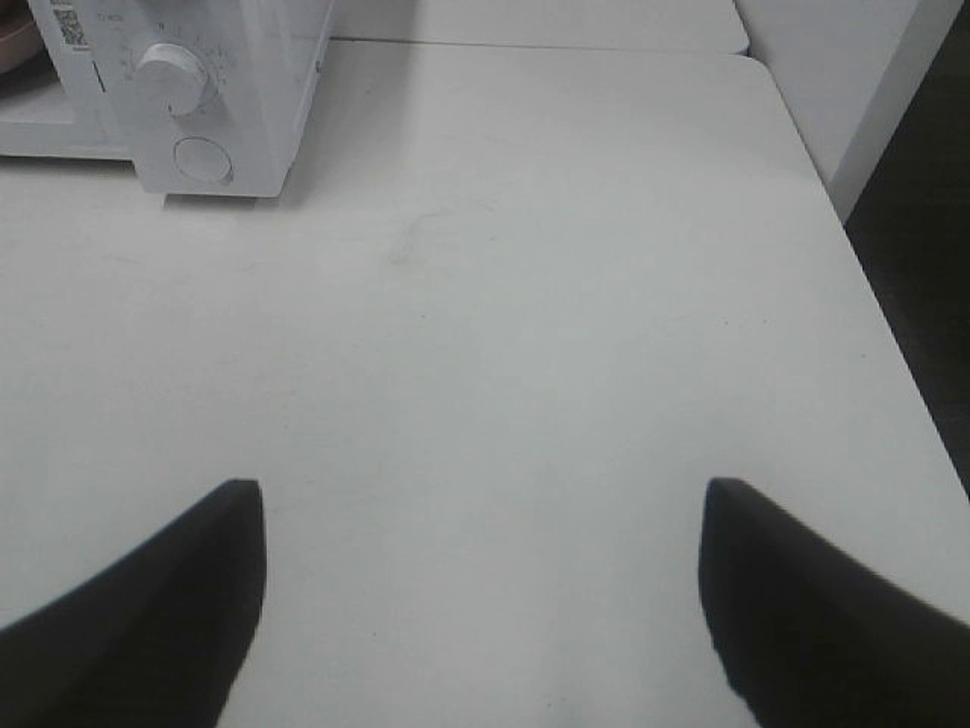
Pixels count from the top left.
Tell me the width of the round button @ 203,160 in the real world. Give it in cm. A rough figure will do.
Something like 4 cm.
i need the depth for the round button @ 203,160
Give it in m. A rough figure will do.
Estimated at 0.49 m.
